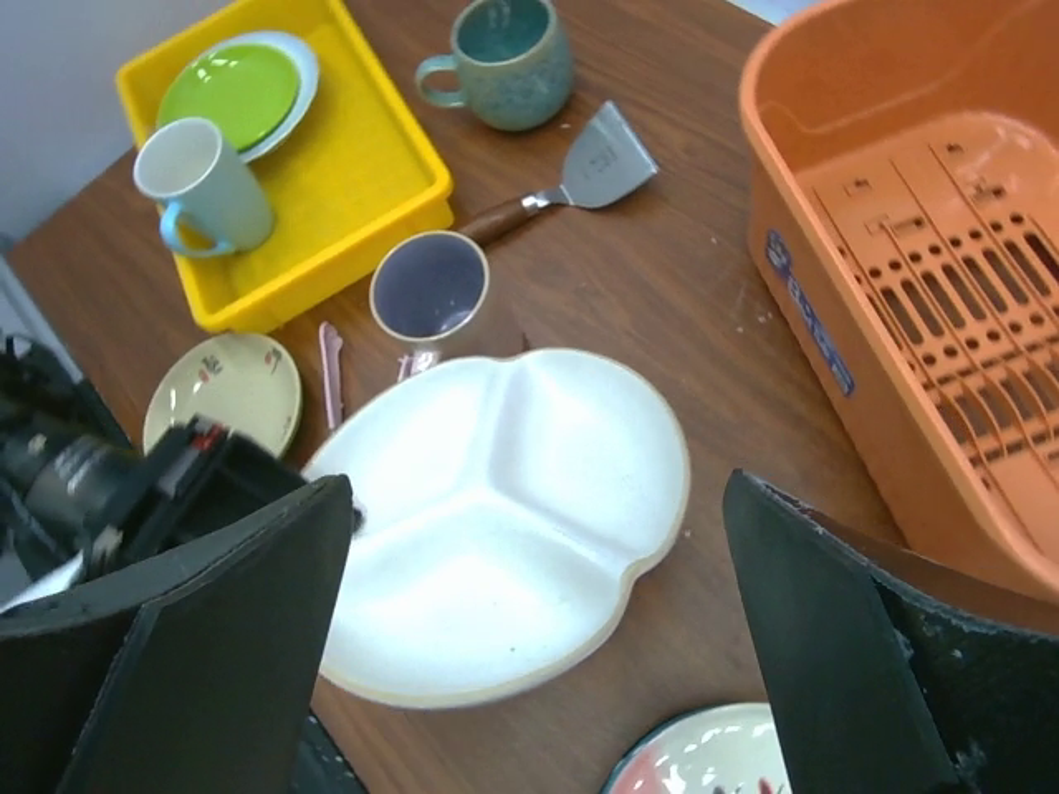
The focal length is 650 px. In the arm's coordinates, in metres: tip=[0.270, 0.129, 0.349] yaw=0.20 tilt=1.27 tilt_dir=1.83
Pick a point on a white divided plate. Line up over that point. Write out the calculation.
White divided plate: pixel (520, 483)
Where the gripper would land: (603, 573)
Offset right in the image ≈ -0.044 m
Offset up in the image ≈ 0.051 m
Image right, in the arm's axes = (cos(yaw), sin(yaw)) = (cos(0.20), sin(0.20)) = (0.980, 0.199)
Image up, in the arm's axes = (-sin(yaw), cos(yaw)) = (-0.199, 0.980)
Move = offset right × image right + offset up × image up = -0.044 × (0.980, 0.199) + 0.051 × (-0.199, 0.980) = (-0.053, 0.041) m
Goal = tip + move = (0.270, 0.129) + (-0.053, 0.041) = (0.217, 0.170) m
Length of the move = √((-0.053)² + 0.041²) = 0.067 m
Lined up before moving (within 0.02 m)? 0.067 ≥ 0.02, so no
